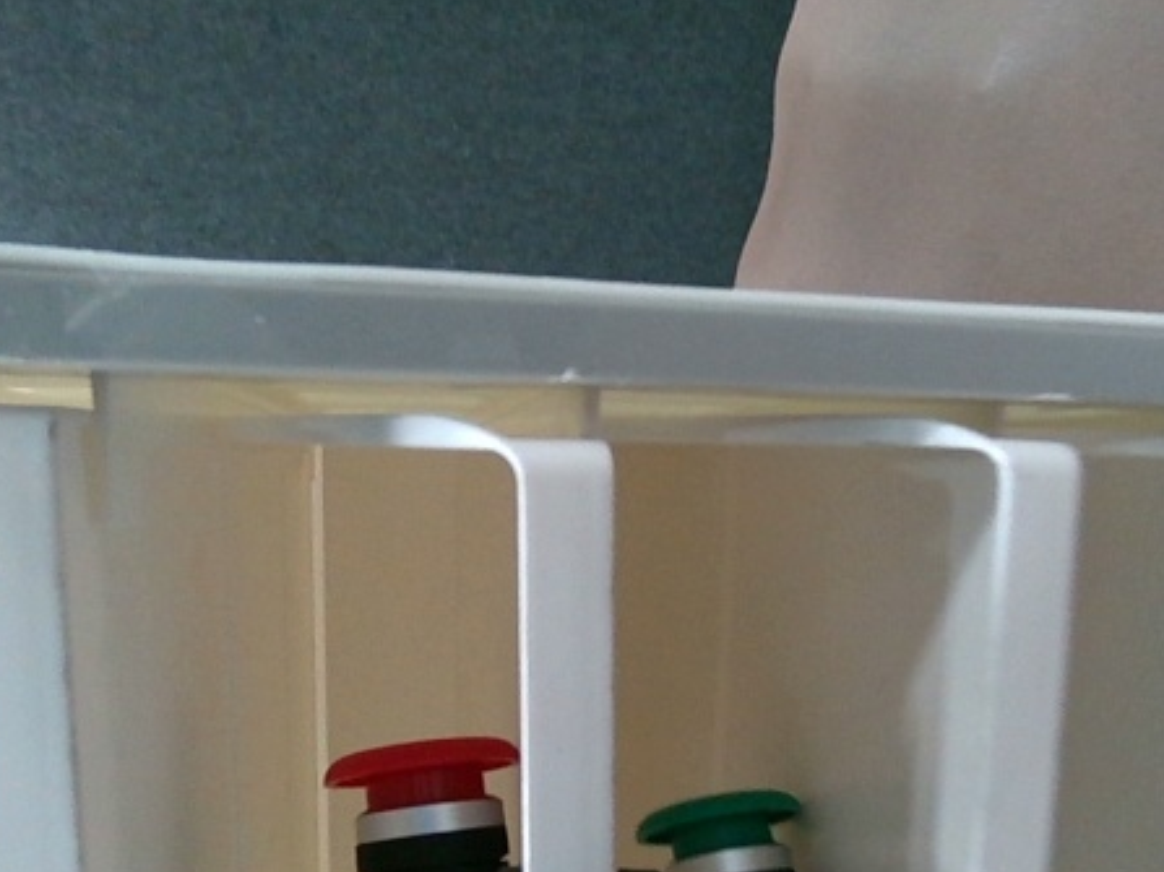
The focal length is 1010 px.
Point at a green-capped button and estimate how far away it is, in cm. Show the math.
Position in the image: (717, 821)
Opposite edges: (639, 836), (798, 810)
Span in the image = sqrt((798 - 639)^2 + (836 - 810)^2) = 161 px
Actual span: about 3.6 cm
Distance from the camera = focal length * actual span / span in the image = 1010 * 3.6 / 161 = 22.6 cm
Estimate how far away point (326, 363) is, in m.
0.123
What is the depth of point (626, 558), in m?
0.283
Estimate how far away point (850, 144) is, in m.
0.425
